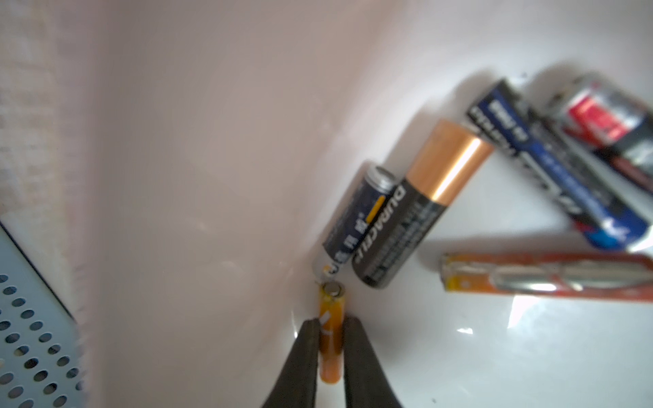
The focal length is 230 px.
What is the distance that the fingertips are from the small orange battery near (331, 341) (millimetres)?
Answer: 11mm
